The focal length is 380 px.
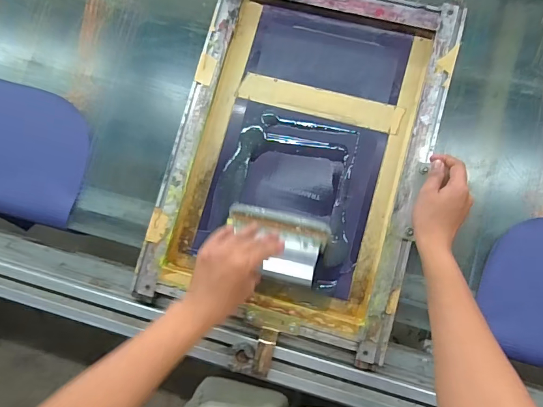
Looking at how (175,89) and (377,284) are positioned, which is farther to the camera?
(175,89)

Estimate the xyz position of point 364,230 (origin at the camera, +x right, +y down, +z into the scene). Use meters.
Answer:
(0.149, 0.042, 0.597)

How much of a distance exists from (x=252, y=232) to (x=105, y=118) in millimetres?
332

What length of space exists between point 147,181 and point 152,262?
13.6cm

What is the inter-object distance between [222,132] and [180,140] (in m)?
0.069

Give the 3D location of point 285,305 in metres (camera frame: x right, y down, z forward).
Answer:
(0.022, 0.155, 0.582)

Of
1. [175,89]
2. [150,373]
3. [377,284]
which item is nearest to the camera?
[150,373]

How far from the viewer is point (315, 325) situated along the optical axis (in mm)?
575

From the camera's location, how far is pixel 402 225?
1.849 ft

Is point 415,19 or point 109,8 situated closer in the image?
point 415,19

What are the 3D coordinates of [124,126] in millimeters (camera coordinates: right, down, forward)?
(-249, -132, 657)

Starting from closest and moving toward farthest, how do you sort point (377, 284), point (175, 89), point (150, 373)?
point (150, 373) < point (377, 284) < point (175, 89)

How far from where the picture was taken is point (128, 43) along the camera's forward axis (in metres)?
0.670

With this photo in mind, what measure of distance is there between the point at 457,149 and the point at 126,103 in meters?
0.563

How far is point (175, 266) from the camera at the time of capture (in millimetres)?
633

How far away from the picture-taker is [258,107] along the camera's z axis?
0.633 meters

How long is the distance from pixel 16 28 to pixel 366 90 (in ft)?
2.111

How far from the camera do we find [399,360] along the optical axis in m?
0.570

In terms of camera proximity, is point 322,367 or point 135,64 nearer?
point 322,367

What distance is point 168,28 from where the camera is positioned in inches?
26.13

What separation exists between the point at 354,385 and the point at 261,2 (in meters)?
0.634

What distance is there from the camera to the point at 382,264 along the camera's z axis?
569 millimetres

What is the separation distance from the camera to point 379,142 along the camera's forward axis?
0.605 meters
